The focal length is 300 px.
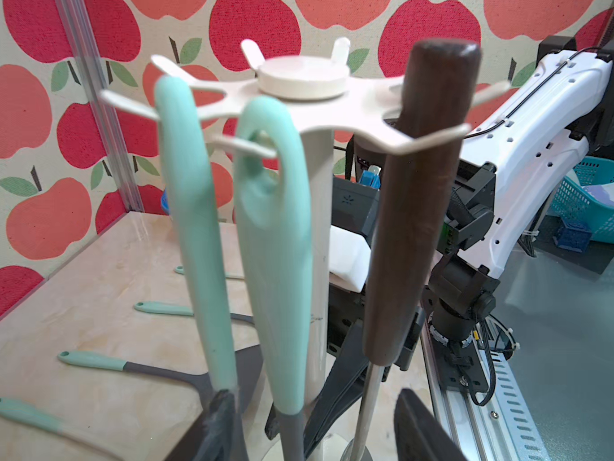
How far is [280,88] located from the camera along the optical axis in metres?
0.080

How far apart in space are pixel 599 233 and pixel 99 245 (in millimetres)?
1171

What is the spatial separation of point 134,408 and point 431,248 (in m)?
0.467

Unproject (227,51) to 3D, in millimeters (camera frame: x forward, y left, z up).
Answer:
(621, 161, 341)

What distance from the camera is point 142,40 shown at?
640 millimetres

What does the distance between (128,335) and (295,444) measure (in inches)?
18.40

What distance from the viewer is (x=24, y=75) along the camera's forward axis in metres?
0.566

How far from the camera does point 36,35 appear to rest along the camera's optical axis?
57.9 centimetres

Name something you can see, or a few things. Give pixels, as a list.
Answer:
- mint-green handle (273, 247)

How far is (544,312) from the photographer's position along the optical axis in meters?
0.557

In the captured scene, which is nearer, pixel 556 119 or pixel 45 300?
pixel 556 119

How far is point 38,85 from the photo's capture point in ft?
1.943

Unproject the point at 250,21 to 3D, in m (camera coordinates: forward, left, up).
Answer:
(0.587, 0.108, 0.377)

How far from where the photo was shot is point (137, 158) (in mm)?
788

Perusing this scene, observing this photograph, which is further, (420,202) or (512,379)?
(512,379)

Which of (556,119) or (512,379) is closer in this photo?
(556,119)

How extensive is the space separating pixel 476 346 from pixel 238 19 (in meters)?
0.703

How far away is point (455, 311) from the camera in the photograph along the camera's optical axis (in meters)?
0.454
